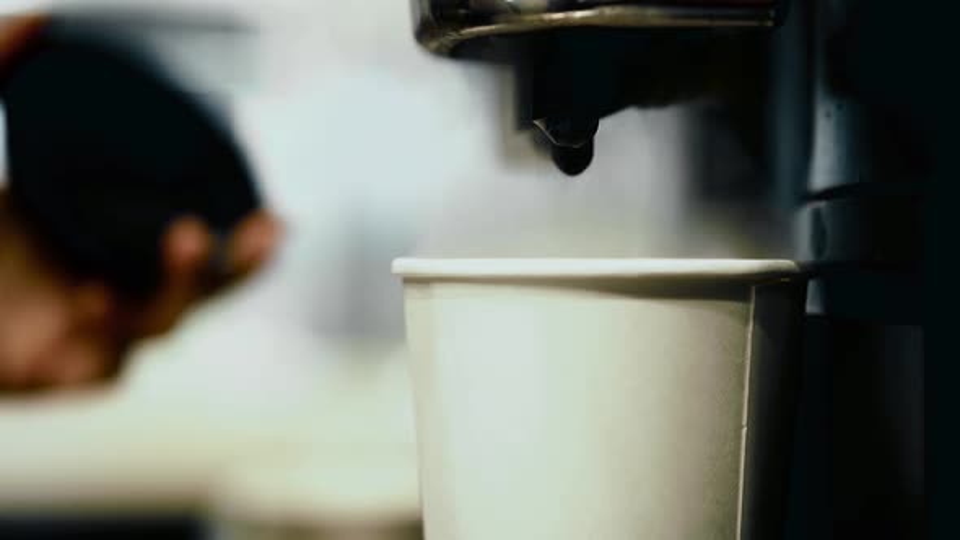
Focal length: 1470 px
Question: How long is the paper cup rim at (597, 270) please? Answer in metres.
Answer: 0.080 metres end to end.

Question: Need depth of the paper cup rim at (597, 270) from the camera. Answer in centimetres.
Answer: Roughly 28.7 centimetres.

